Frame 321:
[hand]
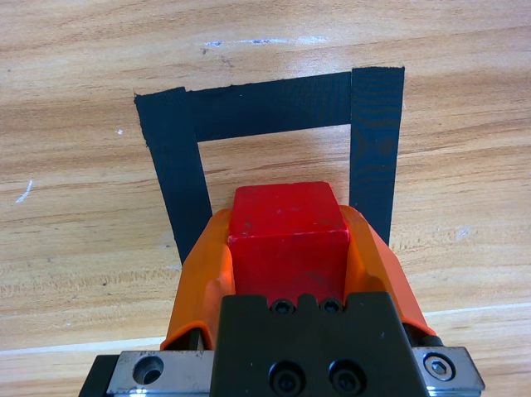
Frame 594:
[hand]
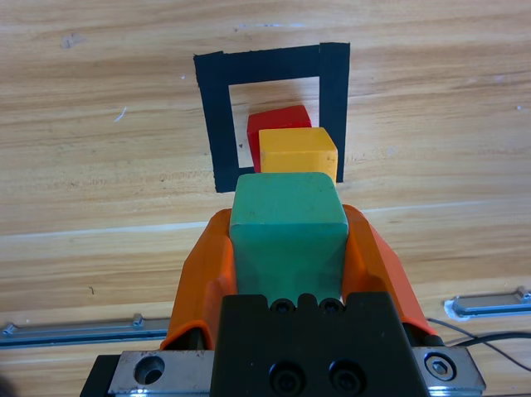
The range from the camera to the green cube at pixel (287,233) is 113 millimetres.
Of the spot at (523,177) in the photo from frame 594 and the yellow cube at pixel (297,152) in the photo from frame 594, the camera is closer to the yellow cube at pixel (297,152) in the photo from frame 594.
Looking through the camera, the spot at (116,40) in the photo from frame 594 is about 208 millimetres away.
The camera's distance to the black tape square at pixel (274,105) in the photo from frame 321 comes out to 127 millimetres.
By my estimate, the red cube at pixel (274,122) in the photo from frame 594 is 213 millimetres from the camera.
